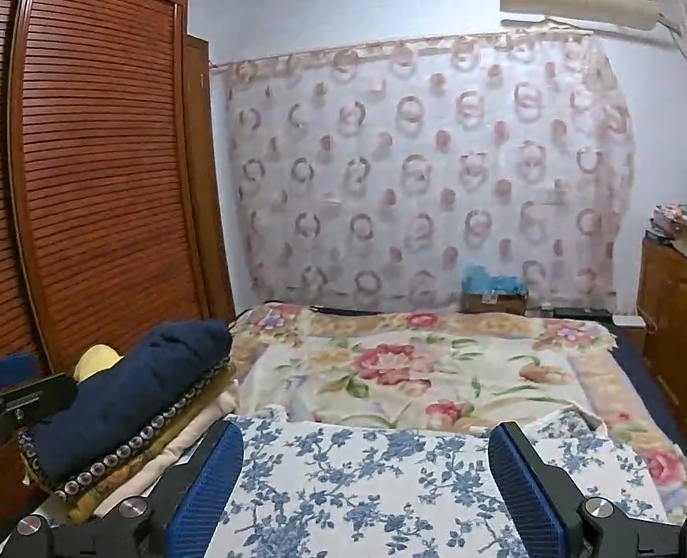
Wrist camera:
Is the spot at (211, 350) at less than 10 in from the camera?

No

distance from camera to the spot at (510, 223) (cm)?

About 190.4 cm.

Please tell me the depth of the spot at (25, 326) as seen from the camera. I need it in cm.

The depth is 71.6 cm.

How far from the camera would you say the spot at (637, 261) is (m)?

Approximately 1.728 m.

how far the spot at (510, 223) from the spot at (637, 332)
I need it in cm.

Looks like 89.3 cm.

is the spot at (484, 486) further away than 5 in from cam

Yes

